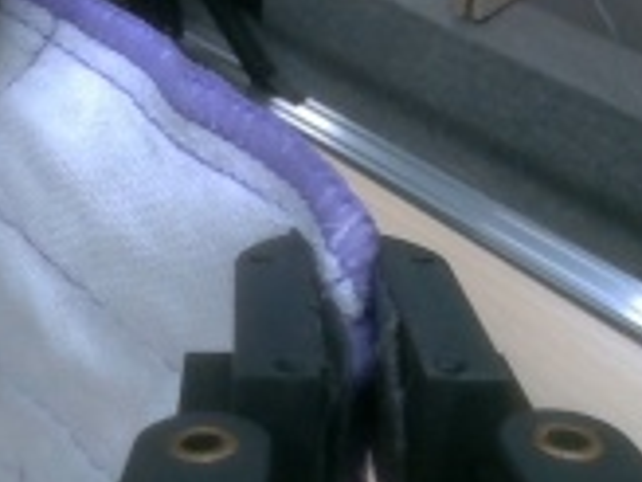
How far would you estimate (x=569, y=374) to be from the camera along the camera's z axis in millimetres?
468

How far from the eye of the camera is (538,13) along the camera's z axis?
186.4 centimetres

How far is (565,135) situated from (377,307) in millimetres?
1569

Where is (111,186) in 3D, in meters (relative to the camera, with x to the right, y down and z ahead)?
(-0.030, -0.008, 0.119)

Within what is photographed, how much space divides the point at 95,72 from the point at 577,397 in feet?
1.27

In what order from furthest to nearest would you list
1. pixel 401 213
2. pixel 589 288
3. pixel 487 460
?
pixel 589 288 → pixel 401 213 → pixel 487 460

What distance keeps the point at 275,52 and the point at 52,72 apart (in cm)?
165.7

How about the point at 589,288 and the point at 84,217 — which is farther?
the point at 589,288

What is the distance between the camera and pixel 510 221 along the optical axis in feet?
4.63

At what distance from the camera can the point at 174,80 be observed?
0.12 m

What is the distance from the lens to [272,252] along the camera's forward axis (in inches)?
3.76

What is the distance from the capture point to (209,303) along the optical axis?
0.371 ft

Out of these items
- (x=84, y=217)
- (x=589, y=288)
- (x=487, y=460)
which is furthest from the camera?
(x=589, y=288)

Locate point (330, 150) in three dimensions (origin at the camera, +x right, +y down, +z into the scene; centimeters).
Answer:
(1.4, -15.9, 151.3)

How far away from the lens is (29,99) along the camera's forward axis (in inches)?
5.08

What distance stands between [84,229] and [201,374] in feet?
0.16

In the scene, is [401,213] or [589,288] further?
[589,288]

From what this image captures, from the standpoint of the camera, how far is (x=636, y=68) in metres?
1.73

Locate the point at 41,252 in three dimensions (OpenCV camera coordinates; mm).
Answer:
(-44, 2, 131)

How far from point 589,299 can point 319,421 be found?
130.1cm

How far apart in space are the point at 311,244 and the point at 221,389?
24 mm

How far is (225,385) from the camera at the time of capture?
0.08 metres

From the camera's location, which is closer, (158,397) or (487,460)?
(487,460)
